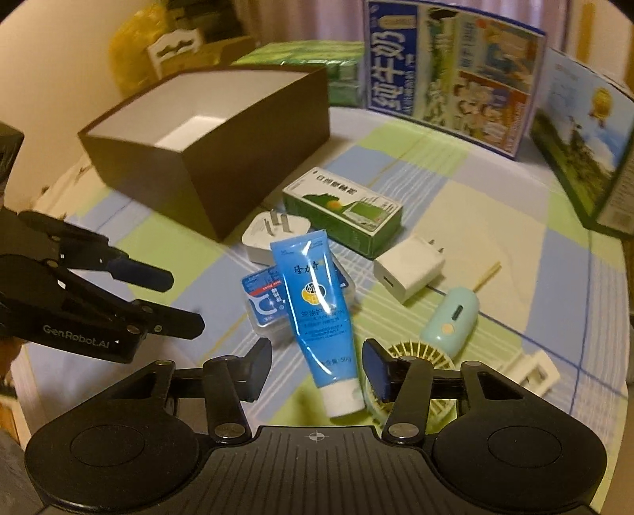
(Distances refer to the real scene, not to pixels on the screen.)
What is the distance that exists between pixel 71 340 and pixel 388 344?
21.2cm

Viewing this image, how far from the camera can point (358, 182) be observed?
1.152 feet

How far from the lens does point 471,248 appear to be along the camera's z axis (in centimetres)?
27.8

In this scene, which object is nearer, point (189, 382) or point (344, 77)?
point (189, 382)

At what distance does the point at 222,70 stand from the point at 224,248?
0.349 metres

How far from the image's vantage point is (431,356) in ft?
0.598

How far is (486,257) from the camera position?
0.885ft

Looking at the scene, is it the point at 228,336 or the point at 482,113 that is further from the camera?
the point at 482,113

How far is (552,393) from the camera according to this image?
17.8cm

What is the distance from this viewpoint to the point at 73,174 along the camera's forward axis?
1.085m

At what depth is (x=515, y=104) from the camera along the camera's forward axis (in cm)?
30.8

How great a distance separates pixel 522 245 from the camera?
27.5cm

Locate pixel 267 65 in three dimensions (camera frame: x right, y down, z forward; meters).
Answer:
(-0.077, -0.314, 0.363)

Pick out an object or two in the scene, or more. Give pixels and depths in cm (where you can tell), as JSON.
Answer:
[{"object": "white clip", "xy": [535, 369], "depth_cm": 17.2}, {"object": "mint hand fan", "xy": [450, 312], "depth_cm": 20.5}, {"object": "green carton", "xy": [344, 215], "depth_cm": 27.3}, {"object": "white charger", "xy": [410, 267], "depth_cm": 23.9}, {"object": "clear floss-pick box", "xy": [264, 297]}, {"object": "blue tube", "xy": [312, 306], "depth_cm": 21.0}]

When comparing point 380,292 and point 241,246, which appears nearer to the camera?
point 380,292

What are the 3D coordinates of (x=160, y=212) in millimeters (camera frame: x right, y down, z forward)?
(-205, -78, 339)

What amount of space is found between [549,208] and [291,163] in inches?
14.24

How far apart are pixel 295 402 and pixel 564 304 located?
0.280 meters
